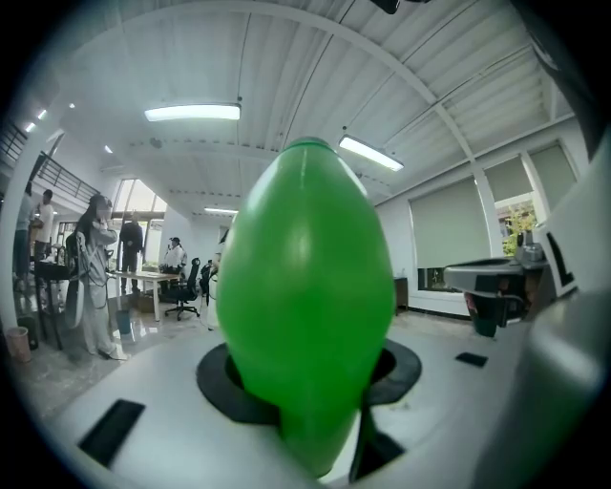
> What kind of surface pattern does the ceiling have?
Parallel ridges or corrugated lines
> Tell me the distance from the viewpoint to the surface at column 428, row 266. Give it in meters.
~2.76 meters.
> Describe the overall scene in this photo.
A wide-angle, fisheye view shows a bright indoor workspace with a glossy green object filling the centre of the foreground. Several people stand or sit near desks and office chairs on the left, while windows with blinds line the right side. Long light fixtures hang from a pale, ridged ceiling.
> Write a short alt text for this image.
Fisheye view of a shiny green rounded object up close in a bright office with people in the background.
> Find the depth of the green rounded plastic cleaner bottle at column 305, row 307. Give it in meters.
~0.07 meters.
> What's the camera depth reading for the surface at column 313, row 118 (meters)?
~1.66 meters.
